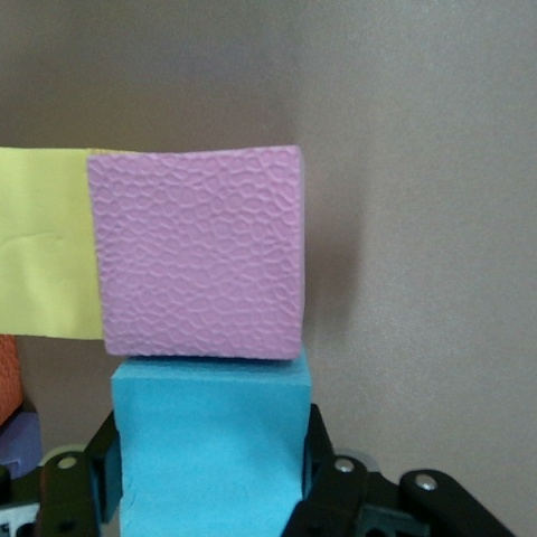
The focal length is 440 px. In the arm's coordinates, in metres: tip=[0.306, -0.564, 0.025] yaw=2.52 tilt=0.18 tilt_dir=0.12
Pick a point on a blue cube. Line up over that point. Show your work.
Blue cube: at (210, 442)
Going straight down, the gripper lands at: (217, 437)
Gap right in the image ≈ 0.004 m
Gap up in the image ≈ 0.017 m
Image right, in the arm's axes = (cos(yaw), sin(yaw)) = (cos(2.52), sin(2.52)) = (-0.813, 0.582)
Image up, in the arm's axes = (-sin(yaw), cos(yaw)) = (-0.582, -0.813)
Move = gap right * image right + gap up * image up = 0.004 * (-0.813, 0.582) + 0.017 * (-0.582, -0.813) = (-0.013, -0.011) m
Goal = tip + move = (0.306, -0.564) + (-0.013, -0.011) = (0.293, -0.575) m
Length of the move = sqrt((-0.013)^2 + (-0.011)^2) = 0.017 m
Lined up before moving (within 0.02 m)? 0.017 < 0.02, so yes
